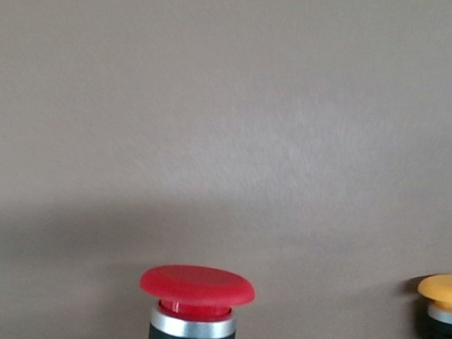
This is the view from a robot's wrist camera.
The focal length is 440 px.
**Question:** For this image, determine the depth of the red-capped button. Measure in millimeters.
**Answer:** The red-capped button sits 140 millimeters from the camera.

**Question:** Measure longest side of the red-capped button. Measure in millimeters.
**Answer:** Measured along its longest side, the red-capped button is about 37 millimeters.

